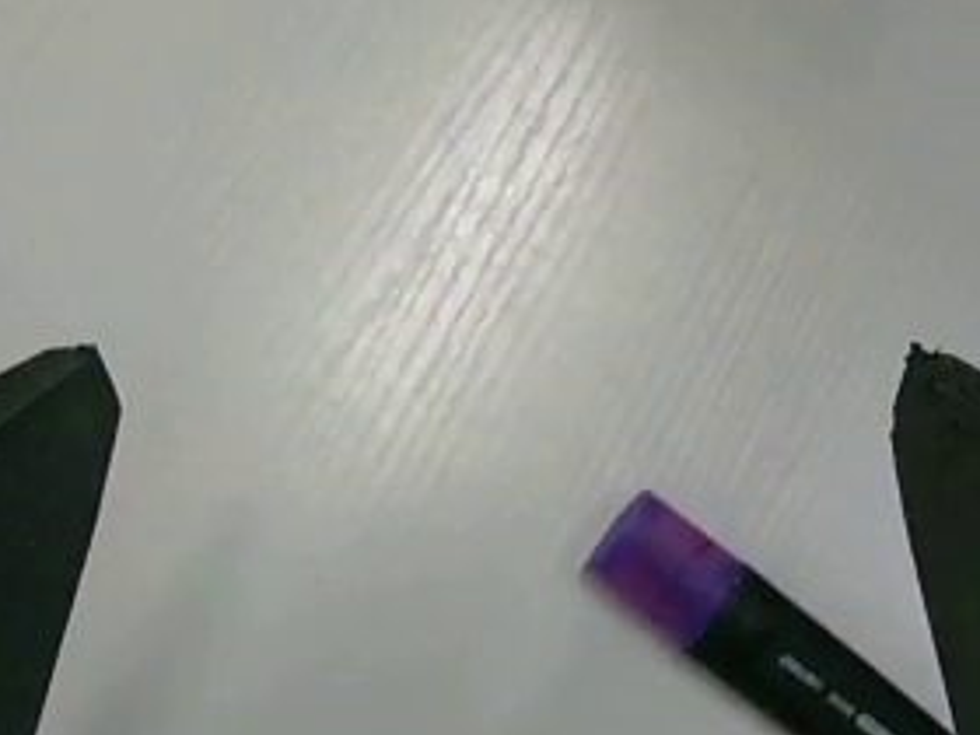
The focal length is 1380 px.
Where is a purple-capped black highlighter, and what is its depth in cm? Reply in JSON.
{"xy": [659, 568], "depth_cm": 34.4}
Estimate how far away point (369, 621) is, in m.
0.346
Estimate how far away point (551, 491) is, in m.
0.358
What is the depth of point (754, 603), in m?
0.345
